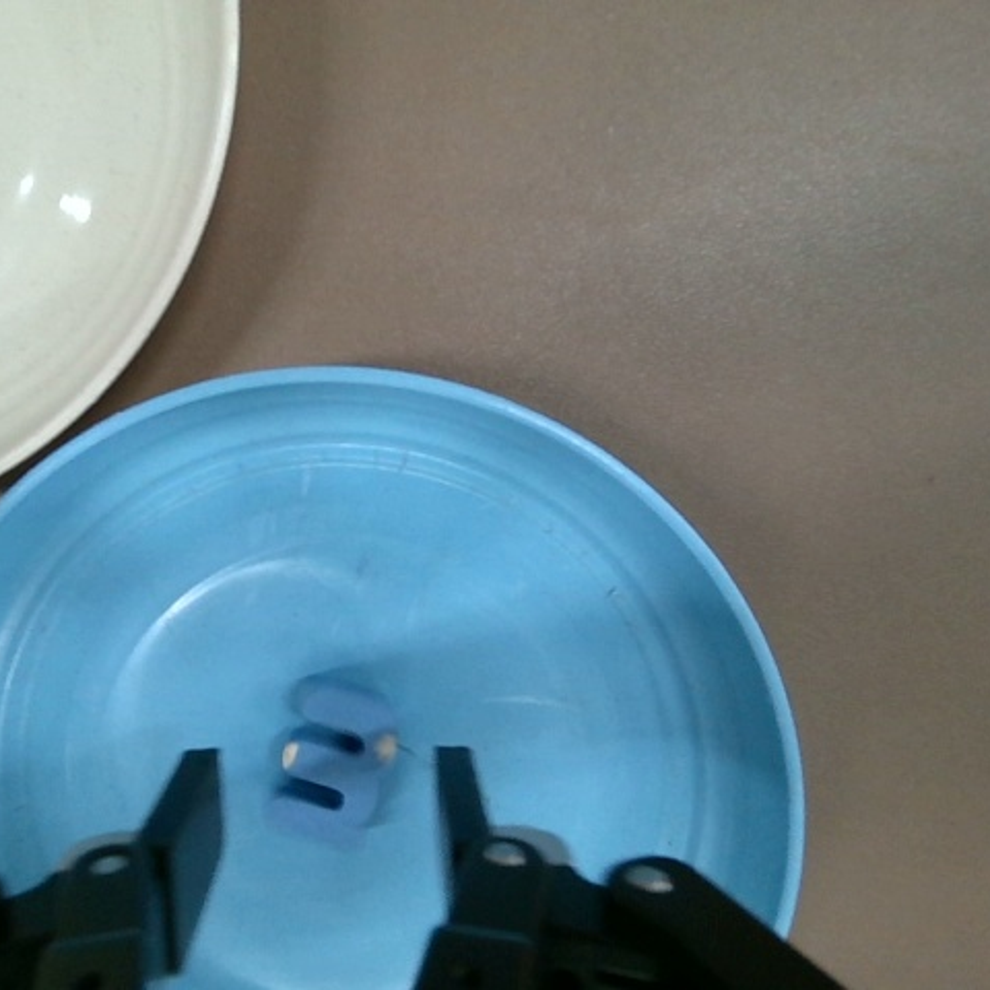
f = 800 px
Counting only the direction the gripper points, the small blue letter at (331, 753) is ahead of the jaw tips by 1.9 centimetres.
